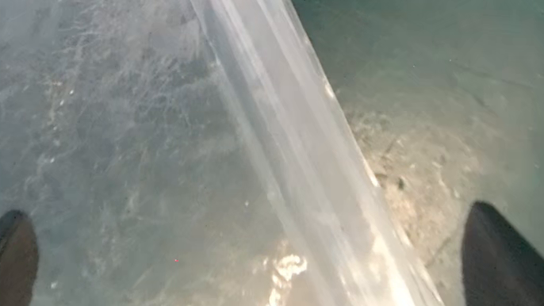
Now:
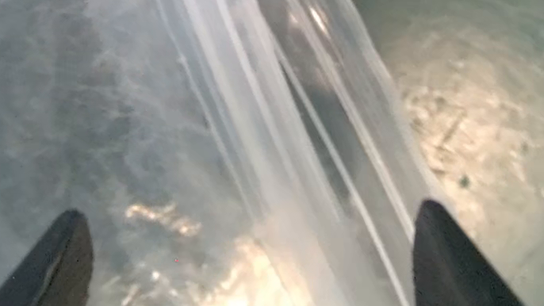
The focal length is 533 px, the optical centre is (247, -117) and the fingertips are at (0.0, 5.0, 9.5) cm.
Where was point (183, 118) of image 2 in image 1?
[188, 131]
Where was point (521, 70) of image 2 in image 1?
[441, 101]
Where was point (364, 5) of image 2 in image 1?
[330, 50]
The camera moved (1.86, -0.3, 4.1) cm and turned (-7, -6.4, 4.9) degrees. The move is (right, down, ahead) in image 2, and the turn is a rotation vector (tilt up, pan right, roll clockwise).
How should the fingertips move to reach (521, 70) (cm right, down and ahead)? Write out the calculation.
In image 1: (441, 101)
Lens distortion: small, but non-square pixels can throw off triangulation
Depth ~ 11.8 cm
Right of the camera ~ 6.1 cm
Down from the camera ~ 3.9 cm
From the fingertips = (right, down, depth) - fingertips = (6.1, 3.9, 11.8) - (0.0, 5.0, 9.5) = (6.1, -1.1, 2.3) cm
Would the fingertips close on that exact spot? no
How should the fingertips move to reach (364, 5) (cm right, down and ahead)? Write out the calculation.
In image 1: (330, 50)
Lens distortion: small, but non-square pixels can throw off triangulation
Depth ~ 11.9 cm
Right of the camera ~ 2.6 cm
Down from the camera ~ 2.5 cm
From the fingertips = (right, down, depth) - fingertips = (2.6, 2.5, 11.9) - (0.0, 5.0, 9.5) = (2.6, -2.5, 2.4) cm
Would the fingertips close on that exact spot? no
